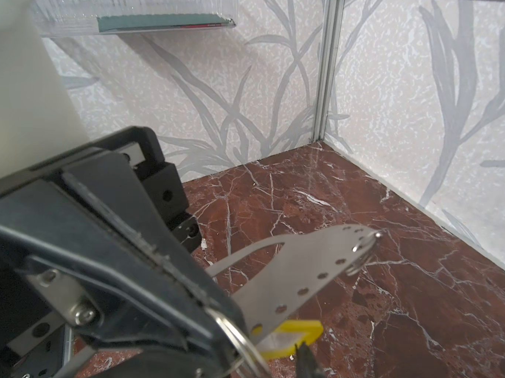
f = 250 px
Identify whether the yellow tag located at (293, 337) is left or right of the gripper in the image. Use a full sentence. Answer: With the gripper as reference, the yellow tag located at (293, 337) sits to the right.
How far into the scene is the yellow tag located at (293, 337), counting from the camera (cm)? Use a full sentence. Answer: From where the picture was taken, the yellow tag located at (293, 337) is about 9 centimeters away.
